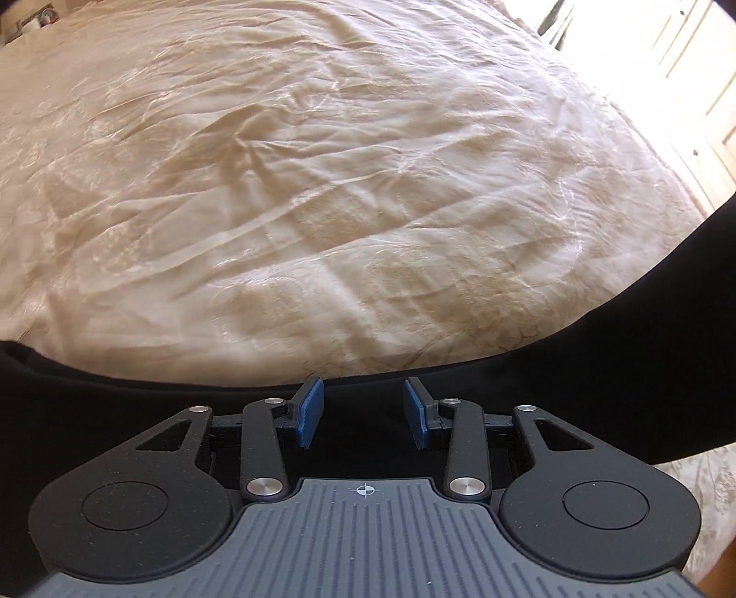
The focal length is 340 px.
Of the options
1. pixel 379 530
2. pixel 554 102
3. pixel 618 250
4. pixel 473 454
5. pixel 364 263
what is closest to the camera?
pixel 379 530

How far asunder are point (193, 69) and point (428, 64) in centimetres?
29.7

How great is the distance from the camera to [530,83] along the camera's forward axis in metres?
0.392

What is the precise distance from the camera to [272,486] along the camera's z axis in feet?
0.200

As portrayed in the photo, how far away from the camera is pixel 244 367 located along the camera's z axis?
0.614 ft

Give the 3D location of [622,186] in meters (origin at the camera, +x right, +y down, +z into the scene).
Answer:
(0.316, -0.150, 0.318)

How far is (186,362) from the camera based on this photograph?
182mm

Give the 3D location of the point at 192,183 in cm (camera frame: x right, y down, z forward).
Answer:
(-14.2, -10.0, 23.9)

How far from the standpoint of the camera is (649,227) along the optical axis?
0.968 feet

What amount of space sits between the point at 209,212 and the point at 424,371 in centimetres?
19.0

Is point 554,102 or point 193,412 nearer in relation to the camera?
point 193,412

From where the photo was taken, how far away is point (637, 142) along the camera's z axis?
39.8 cm

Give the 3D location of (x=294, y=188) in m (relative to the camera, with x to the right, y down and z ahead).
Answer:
(-0.056, -0.091, 0.247)

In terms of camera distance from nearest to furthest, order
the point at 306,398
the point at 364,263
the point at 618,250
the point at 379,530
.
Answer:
the point at 379,530, the point at 306,398, the point at 364,263, the point at 618,250

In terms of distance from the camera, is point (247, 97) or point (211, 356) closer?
point (211, 356)

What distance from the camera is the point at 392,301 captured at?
0.716ft

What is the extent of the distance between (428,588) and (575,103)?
1.996 feet

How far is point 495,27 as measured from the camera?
0.524m

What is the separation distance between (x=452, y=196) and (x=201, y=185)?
0.202 metres

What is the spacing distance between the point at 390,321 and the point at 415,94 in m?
0.262

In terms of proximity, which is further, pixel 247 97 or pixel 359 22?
pixel 359 22

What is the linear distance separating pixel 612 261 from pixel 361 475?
28.1cm

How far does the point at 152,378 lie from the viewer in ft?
0.578
